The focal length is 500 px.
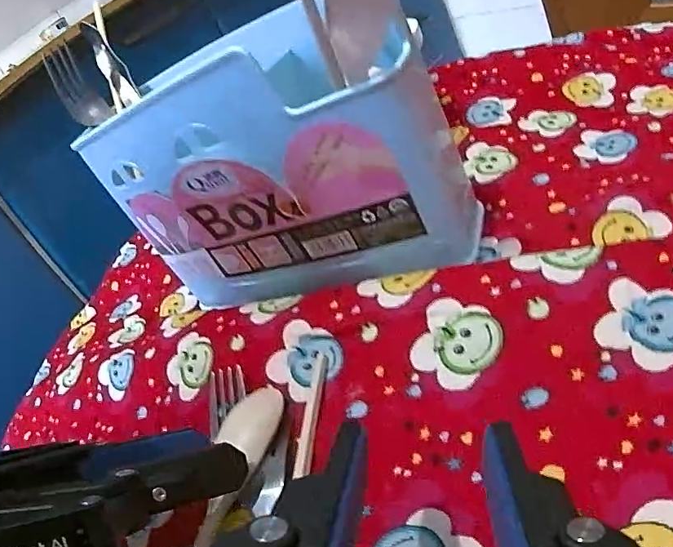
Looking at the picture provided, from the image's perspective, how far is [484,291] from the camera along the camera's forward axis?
20.1 cm

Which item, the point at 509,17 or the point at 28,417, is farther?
the point at 509,17

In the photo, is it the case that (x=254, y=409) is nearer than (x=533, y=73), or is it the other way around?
(x=254, y=409)

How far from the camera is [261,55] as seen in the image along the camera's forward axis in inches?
9.85

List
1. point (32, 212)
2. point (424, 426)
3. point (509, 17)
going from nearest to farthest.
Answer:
point (424, 426), point (32, 212), point (509, 17)

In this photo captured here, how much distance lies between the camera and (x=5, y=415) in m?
0.594

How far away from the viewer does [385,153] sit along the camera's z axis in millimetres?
206

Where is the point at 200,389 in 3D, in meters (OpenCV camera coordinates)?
(-0.073, 0.060, 0.254)

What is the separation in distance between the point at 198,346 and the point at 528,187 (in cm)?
20.4

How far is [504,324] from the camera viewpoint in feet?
0.606

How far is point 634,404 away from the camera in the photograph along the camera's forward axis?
0.449 feet

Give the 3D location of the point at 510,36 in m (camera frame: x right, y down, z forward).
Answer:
(0.491, -0.724, 1.318)

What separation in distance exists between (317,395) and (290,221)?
0.276ft

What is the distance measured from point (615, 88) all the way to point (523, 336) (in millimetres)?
225

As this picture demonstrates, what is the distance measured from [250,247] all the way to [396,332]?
9.6cm

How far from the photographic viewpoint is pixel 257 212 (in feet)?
0.795

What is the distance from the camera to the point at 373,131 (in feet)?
0.654

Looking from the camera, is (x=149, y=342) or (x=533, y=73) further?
(x=533, y=73)

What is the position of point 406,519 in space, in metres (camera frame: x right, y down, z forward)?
(0.022, 0.083, 0.154)

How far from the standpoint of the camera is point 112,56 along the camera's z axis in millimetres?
269

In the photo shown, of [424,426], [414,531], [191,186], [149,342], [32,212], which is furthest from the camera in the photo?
[32,212]

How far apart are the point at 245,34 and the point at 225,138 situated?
7.3 centimetres

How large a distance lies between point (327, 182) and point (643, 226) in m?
0.148
